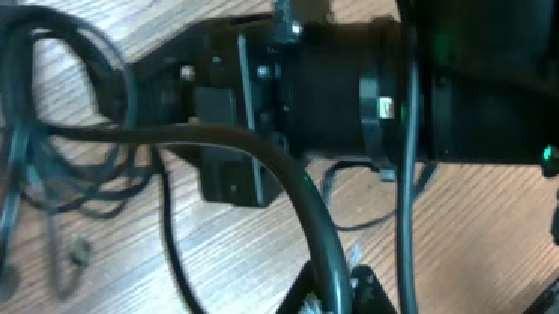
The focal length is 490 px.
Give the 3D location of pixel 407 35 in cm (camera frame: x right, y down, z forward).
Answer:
(4.2, -4.0, 15.5)

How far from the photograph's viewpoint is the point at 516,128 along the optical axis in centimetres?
15.3

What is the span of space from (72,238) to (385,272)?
28.8 cm

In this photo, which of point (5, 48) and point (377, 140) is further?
point (5, 48)

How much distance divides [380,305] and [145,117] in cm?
17.3

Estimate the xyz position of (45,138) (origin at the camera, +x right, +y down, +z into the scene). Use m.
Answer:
(-0.174, -0.015, 0.394)

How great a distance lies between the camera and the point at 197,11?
1.427 ft

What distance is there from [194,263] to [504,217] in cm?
35.9

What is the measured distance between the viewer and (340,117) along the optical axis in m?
0.176

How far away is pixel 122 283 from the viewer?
16.42 inches

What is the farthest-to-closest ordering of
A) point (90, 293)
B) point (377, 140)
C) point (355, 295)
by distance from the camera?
point (90, 293) → point (377, 140) → point (355, 295)

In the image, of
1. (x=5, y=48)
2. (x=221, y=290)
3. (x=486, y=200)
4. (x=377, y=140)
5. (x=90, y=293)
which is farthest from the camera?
(x=486, y=200)

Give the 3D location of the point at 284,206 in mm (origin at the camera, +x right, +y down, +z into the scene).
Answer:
(7, 45, 465)

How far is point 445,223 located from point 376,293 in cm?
48.5

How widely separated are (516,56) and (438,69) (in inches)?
1.14

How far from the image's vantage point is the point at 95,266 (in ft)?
1.345

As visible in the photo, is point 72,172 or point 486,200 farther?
point 486,200

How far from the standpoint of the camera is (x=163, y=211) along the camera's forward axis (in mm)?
427

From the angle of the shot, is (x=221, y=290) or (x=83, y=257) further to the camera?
(x=221, y=290)

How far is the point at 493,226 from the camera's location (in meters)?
0.554

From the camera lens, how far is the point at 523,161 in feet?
0.527

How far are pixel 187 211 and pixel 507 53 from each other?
0.342m

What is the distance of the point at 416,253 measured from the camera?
20.28 inches
